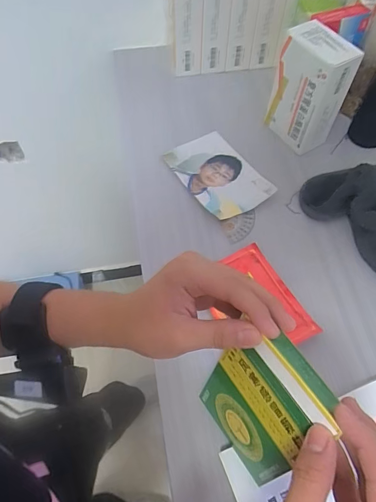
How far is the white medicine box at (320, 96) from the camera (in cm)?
51.7
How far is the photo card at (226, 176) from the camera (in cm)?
53.2
